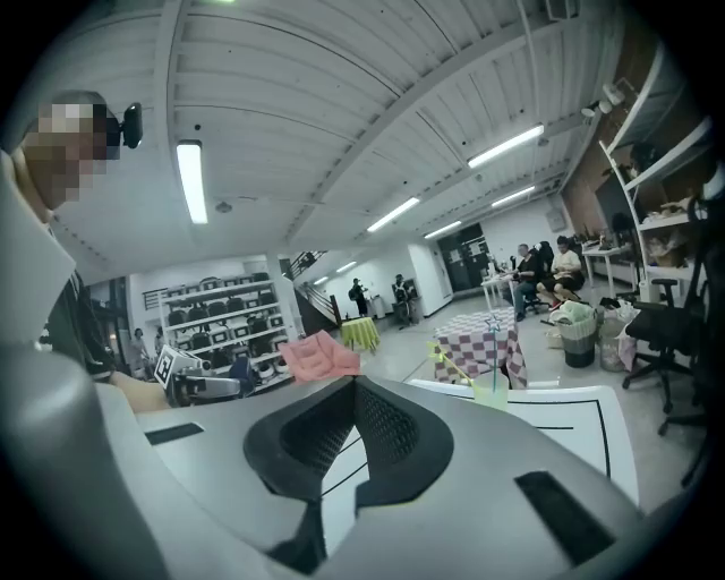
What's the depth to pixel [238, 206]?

About 7.0 ft.

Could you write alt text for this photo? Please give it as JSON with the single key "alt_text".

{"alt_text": "Fisheye view past a gripper's dark textured jaws into a bright indoor workspace with shelves, covered tables and several people."}

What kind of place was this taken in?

A large indoor workshop or office space

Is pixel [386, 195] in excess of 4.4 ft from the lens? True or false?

True.

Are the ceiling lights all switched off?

No, they are lit.

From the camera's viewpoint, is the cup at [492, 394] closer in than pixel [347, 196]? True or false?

True.

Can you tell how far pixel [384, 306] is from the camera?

About 17.9 ft.

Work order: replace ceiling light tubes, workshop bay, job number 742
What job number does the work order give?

742

